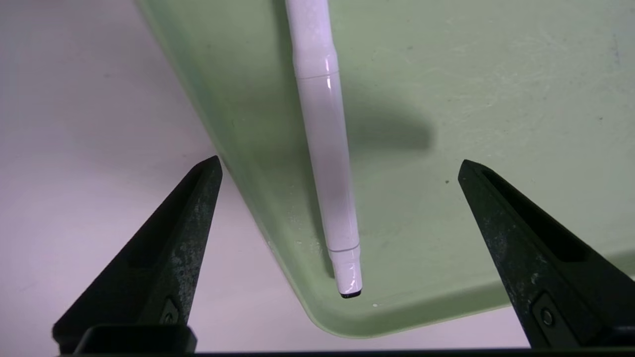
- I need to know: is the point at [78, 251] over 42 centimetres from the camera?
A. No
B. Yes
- A
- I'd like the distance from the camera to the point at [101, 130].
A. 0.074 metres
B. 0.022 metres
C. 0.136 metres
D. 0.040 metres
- C
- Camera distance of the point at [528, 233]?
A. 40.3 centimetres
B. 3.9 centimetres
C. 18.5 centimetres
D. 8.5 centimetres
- D
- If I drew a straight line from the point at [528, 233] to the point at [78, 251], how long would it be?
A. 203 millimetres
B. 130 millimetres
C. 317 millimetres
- A
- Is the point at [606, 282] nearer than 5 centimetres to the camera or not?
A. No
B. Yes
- A
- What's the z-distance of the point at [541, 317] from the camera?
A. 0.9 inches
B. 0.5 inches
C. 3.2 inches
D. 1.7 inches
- C
